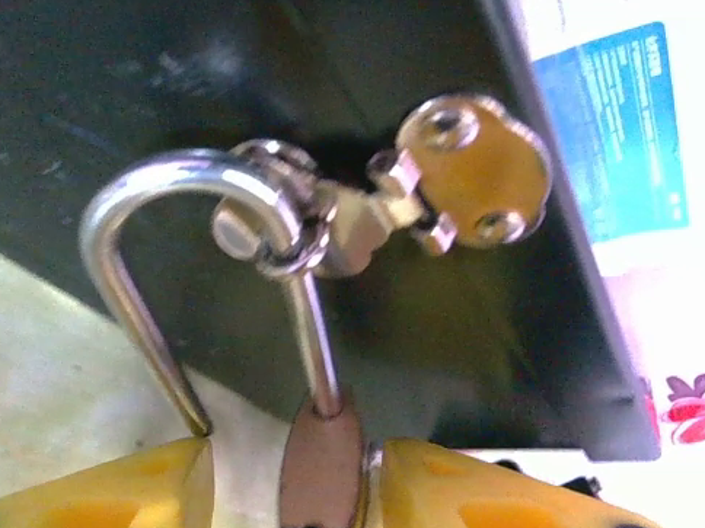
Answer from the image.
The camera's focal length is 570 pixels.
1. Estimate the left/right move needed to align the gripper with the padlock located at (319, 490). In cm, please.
0.3 centimetres to the right
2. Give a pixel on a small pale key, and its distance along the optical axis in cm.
I can't find the small pale key in this picture.
